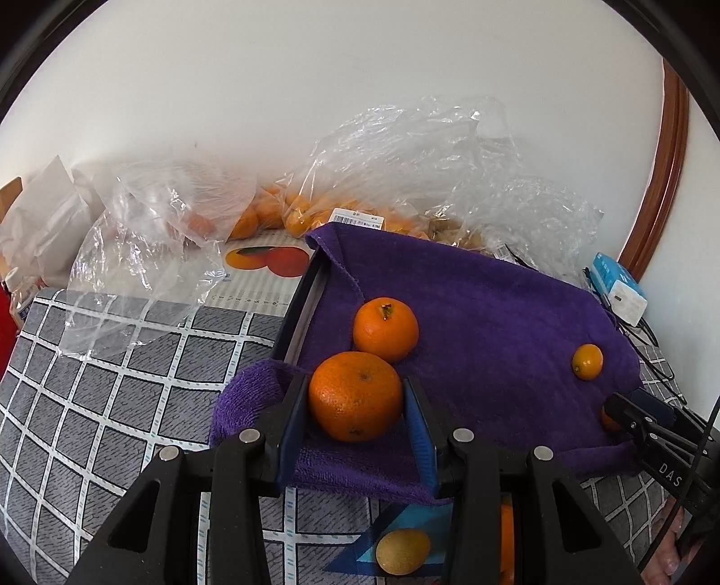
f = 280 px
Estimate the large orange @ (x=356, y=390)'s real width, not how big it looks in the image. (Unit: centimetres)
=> 3.7 cm
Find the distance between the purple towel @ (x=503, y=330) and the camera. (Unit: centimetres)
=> 22.3 cm
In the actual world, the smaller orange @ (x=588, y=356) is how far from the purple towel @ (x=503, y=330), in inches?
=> 3.5 in
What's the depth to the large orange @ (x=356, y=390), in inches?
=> 3.9 in
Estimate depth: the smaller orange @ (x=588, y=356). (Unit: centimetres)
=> 17.9 cm
